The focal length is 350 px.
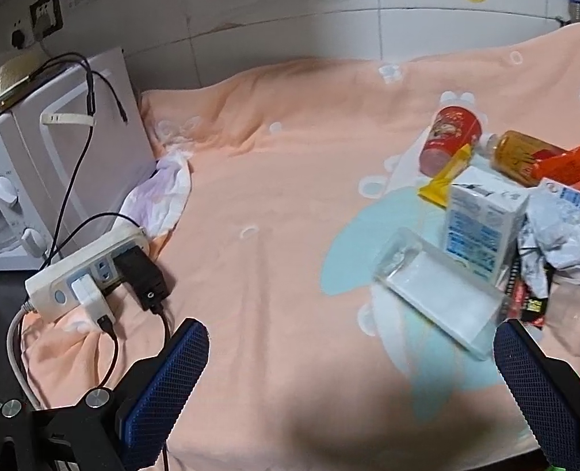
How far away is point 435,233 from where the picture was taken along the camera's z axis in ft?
1.266

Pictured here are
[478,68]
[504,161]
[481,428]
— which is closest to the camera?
[481,428]

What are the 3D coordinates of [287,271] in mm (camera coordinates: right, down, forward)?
(-3, 38, 383)

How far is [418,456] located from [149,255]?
1.242ft

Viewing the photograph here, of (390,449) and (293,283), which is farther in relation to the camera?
(293,283)

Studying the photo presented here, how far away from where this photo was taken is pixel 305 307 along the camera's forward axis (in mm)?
340

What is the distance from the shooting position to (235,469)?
0.852 ft

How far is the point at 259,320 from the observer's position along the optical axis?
0.338 meters

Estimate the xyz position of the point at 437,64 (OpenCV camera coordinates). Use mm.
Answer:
(243, -296, 519)

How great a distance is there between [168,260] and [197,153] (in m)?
0.266

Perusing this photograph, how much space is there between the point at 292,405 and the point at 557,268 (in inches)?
10.20

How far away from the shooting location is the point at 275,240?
0.425 metres

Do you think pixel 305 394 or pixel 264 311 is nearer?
pixel 305 394

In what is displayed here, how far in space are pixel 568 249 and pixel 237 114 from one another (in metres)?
0.532

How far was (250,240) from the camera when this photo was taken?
43.1 centimetres

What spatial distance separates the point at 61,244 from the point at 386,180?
1.459ft

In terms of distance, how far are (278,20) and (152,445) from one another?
1.975ft

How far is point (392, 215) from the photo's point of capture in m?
0.424

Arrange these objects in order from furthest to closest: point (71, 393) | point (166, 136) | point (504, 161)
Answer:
point (166, 136)
point (504, 161)
point (71, 393)

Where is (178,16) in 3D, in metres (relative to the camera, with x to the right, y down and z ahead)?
(-0.212, -0.372, 0.513)

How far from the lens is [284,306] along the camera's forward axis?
34.6cm

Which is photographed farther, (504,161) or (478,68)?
(478,68)

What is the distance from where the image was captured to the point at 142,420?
0.073 meters
